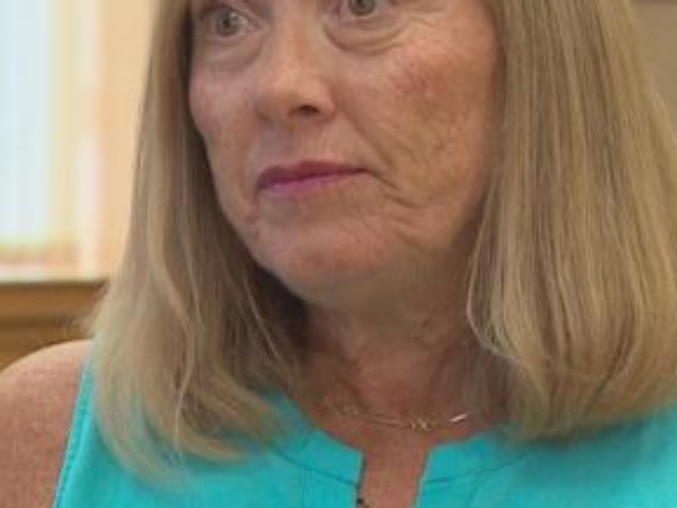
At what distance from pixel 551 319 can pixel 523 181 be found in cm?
7

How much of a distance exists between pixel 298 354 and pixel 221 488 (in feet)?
0.35

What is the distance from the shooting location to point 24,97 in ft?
23.1

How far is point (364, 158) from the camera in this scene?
4.80ft

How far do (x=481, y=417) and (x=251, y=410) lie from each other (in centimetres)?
12

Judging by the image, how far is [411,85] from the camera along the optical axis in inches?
57.7

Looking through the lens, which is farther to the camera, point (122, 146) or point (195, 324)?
point (122, 146)

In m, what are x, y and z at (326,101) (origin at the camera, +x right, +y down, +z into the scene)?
(-0.01, -0.08, 1.45)

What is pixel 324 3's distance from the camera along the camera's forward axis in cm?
149

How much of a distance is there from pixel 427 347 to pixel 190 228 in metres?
0.15

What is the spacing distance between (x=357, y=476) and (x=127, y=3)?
18.9 ft

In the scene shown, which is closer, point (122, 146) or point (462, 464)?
point (462, 464)

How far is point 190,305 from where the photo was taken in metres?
1.58

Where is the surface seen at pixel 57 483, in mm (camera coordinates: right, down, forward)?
(-154, 126, 1545)

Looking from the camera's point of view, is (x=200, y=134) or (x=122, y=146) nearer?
(x=200, y=134)

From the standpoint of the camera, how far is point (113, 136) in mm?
7179

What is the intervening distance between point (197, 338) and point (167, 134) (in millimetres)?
115

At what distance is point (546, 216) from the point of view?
1.48 meters

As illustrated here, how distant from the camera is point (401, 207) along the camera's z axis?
1472 mm

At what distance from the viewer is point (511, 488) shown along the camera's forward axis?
58.7 inches

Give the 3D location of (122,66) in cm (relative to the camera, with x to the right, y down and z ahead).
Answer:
(-55, -48, 722)
